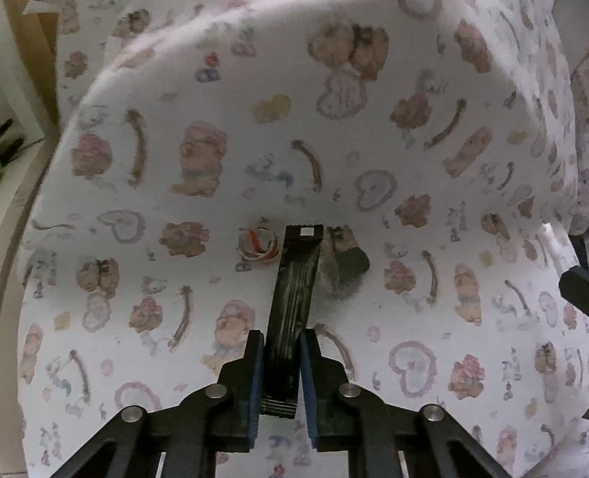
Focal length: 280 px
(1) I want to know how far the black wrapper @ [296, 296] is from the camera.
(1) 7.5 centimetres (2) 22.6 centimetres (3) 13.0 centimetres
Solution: 3
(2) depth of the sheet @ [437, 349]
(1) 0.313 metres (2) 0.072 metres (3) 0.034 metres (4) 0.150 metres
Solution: 4
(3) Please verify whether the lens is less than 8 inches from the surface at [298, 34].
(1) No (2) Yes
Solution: 2
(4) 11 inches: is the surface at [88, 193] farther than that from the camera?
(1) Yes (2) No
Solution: 2
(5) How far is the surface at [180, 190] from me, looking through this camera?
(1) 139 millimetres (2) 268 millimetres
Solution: 1
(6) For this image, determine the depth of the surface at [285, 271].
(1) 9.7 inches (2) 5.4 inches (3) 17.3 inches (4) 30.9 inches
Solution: 2
